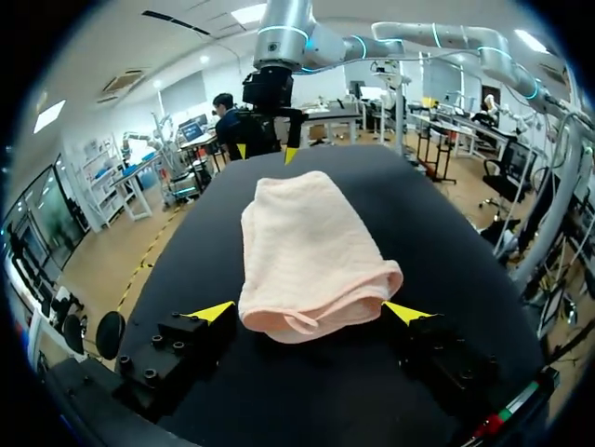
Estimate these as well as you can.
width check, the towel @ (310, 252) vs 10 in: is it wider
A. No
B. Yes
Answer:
A
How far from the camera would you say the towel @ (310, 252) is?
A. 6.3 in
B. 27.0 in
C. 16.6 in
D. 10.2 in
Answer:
D
